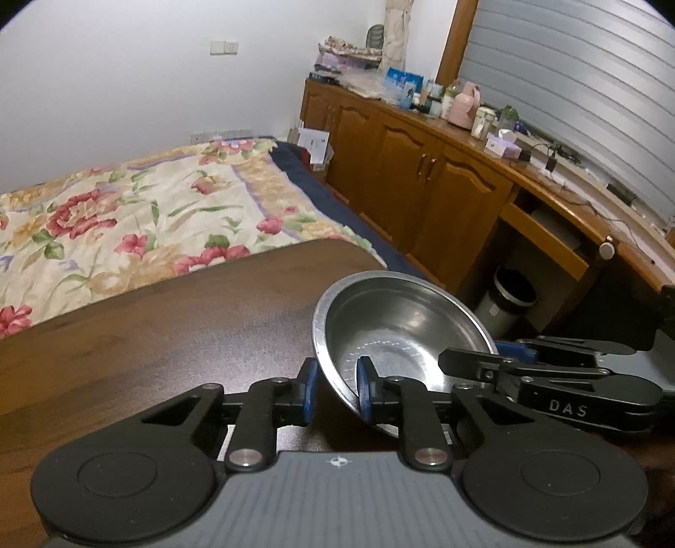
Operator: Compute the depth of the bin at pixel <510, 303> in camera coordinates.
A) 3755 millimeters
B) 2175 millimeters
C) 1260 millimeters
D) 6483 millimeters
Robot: C)
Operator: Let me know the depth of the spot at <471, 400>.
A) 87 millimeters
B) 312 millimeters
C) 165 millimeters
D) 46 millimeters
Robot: A)
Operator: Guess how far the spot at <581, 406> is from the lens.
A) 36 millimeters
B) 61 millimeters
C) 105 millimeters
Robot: C)
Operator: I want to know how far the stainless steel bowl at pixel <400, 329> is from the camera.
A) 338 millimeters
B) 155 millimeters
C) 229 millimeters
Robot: C)
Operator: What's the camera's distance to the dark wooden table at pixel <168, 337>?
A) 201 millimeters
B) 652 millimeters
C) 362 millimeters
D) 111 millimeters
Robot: A)
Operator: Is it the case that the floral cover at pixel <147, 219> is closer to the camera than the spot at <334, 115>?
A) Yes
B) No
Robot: A)
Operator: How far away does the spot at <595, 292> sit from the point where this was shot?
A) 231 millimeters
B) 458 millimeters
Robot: B)
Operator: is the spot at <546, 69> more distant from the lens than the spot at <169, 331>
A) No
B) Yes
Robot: B)
